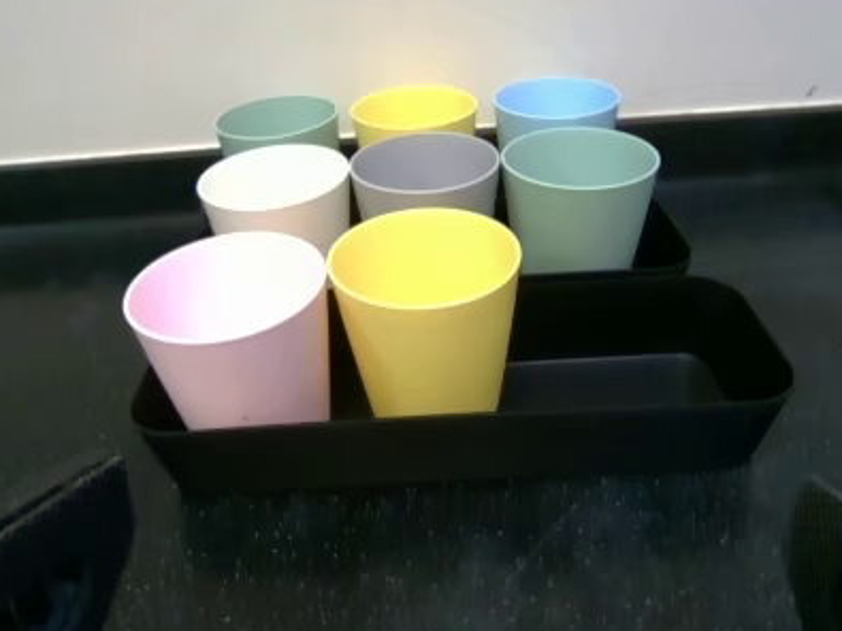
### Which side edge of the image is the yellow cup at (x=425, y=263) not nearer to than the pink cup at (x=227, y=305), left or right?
left

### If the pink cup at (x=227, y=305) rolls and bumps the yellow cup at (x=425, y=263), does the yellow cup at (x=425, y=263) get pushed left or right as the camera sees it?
right

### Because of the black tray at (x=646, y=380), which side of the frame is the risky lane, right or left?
right

